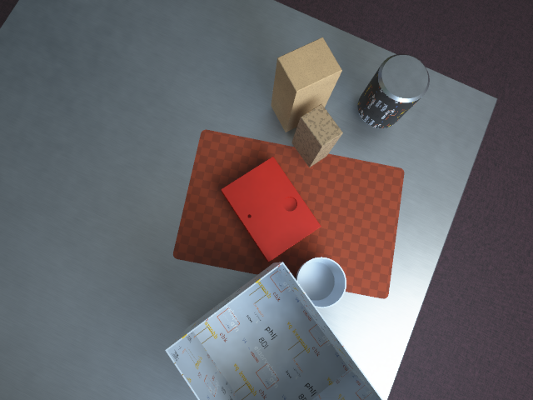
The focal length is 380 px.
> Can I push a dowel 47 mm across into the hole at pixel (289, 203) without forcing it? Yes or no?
no
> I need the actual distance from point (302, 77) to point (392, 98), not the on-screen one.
about 139 mm
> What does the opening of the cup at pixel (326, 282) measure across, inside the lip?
about 66 mm
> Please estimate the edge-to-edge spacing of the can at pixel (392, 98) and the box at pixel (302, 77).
about 63 mm
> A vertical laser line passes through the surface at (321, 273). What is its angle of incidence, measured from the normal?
about 0°
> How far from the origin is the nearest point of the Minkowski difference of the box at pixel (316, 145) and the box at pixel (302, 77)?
about 16 mm
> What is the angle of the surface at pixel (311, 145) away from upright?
about 0°
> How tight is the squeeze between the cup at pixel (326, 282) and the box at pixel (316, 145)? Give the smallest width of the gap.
about 145 mm
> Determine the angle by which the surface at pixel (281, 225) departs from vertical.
about 90°
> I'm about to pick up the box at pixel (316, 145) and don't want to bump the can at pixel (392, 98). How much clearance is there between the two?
about 86 mm
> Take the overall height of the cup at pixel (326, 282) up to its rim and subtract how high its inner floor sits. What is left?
about 48 mm
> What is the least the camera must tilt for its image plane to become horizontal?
about 10°
